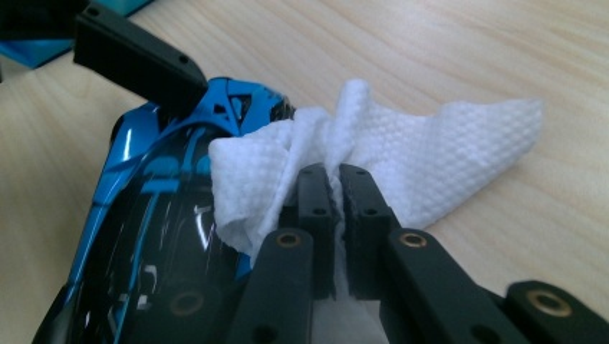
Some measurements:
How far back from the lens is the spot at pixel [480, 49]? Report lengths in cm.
14.5 centimetres
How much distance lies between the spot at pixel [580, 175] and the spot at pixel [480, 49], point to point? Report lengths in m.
0.070 metres
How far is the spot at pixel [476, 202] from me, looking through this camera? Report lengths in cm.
10.7 centimetres
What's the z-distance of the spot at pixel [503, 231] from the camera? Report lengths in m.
0.105 metres
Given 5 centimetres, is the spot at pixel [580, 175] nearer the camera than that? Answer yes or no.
No
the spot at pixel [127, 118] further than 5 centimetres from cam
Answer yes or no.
Yes
